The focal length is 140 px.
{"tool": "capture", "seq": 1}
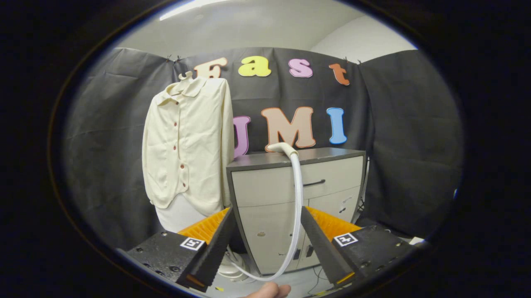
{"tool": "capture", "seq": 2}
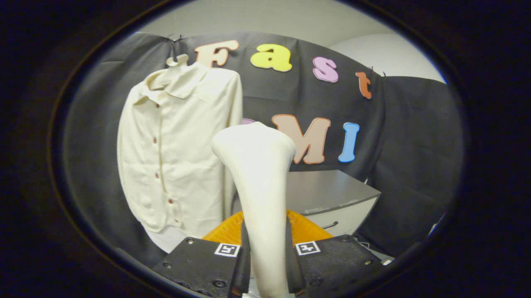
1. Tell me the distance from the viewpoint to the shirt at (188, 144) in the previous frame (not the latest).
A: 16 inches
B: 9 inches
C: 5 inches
A
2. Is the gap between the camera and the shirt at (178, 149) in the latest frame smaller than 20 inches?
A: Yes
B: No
A
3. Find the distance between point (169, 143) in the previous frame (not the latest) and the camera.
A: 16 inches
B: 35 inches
A
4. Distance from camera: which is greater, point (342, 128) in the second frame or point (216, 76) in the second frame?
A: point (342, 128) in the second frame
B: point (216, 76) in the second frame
A
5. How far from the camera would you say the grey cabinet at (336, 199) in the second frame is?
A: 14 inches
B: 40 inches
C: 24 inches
A
